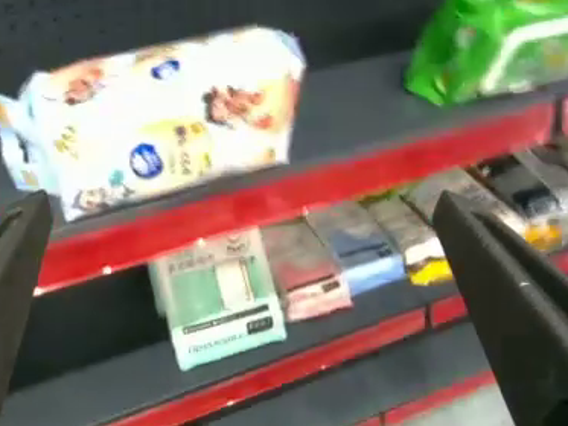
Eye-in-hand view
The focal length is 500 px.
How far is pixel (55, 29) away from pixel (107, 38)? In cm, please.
6.2
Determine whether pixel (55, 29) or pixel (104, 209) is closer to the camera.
pixel (104, 209)
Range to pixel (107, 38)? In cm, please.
59.2
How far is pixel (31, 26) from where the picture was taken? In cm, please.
53.9
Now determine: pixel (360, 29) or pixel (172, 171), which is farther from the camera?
pixel (360, 29)
